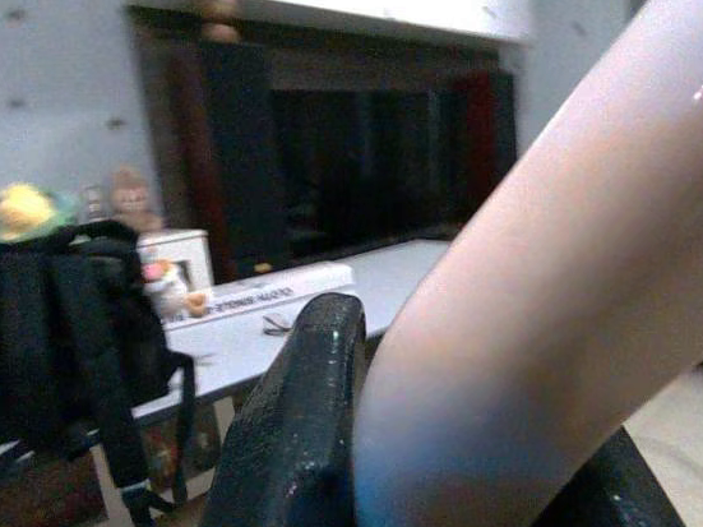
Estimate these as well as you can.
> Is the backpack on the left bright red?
No, it's black.
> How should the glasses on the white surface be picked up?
Grip them gently by the frame and keep off the lenses.
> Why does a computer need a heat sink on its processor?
It draws heat away from the chip so it doesn't overheat and slow down.
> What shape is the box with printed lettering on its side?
It's a long, narrow rectangular box.
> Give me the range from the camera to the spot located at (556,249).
7.4cm
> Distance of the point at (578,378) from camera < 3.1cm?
nope
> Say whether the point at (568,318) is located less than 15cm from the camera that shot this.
yep
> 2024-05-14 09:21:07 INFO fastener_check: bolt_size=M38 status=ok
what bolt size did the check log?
M38
